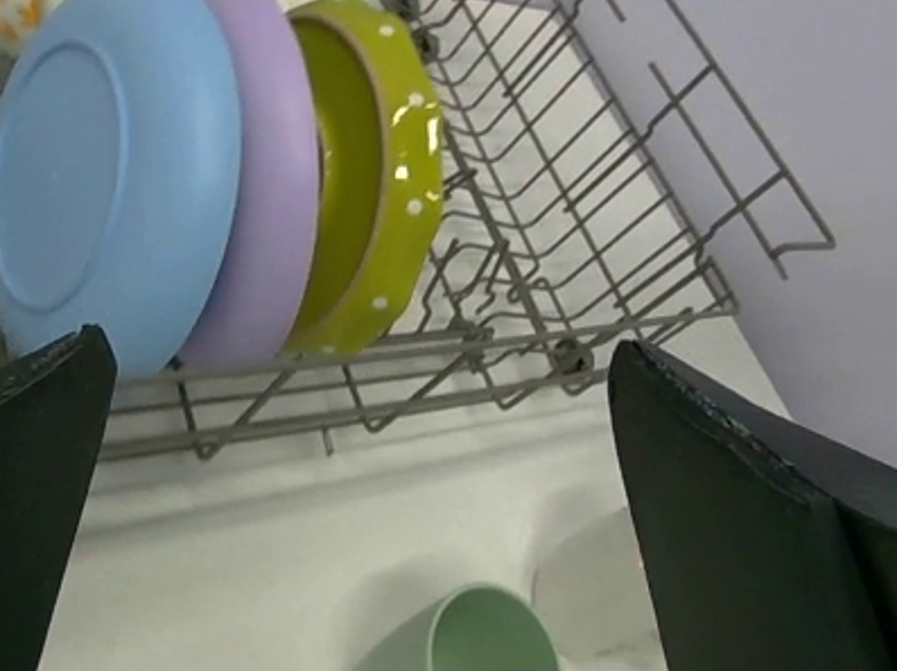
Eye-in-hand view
<question>If I widen the canvas only on the side where the pale green cup lies relative to the gripper, do I extend the left or right edge?</question>
<answer>right</answer>
<question>To centre the lavender plate at (251, 310) by extending the frame, which side should I extend, right or left?</question>
<answer>left</answer>
<question>If you kept only the pixel columns with index below width / 2, would the lavender plate at (251, 310) still be visible?</question>
<answer>yes</answer>
